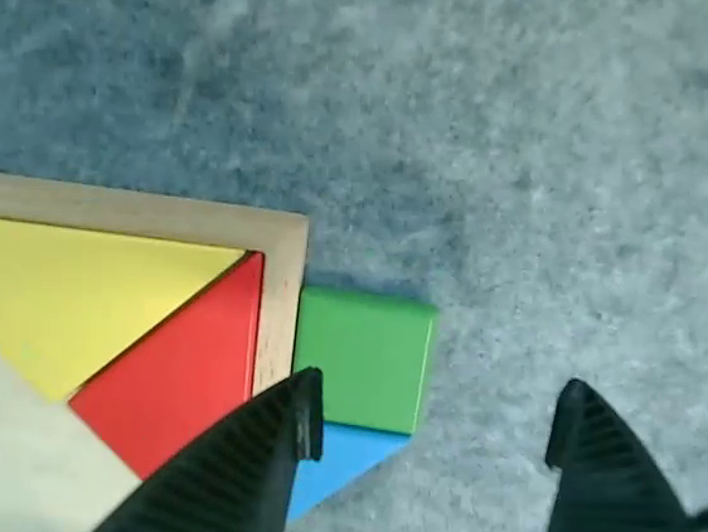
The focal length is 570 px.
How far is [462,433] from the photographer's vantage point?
16.1 centimetres

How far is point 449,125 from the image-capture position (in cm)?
14.2

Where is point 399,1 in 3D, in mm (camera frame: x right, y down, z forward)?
(11, -62, 136)

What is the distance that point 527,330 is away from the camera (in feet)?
0.502

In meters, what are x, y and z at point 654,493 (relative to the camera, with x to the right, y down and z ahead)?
(0.045, 0.034, 0.085)

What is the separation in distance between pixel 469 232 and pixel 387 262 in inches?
0.89

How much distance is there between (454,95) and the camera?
0.140 meters

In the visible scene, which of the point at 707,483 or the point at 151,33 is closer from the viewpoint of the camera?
the point at 151,33

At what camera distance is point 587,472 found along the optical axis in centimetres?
9.0

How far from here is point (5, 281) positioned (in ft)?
0.480

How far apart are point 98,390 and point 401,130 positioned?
105 mm

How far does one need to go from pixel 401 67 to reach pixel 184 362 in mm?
93

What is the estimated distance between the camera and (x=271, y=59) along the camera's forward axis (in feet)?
0.460

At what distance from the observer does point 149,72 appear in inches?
5.59

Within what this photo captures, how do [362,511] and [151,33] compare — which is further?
[362,511]

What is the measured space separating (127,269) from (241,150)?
4.2cm

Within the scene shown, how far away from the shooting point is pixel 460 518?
0.168m

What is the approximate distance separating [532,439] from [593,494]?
0.256ft

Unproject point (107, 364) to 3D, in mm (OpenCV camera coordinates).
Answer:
(-65, 26, 151)

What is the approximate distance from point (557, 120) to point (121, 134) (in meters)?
0.109
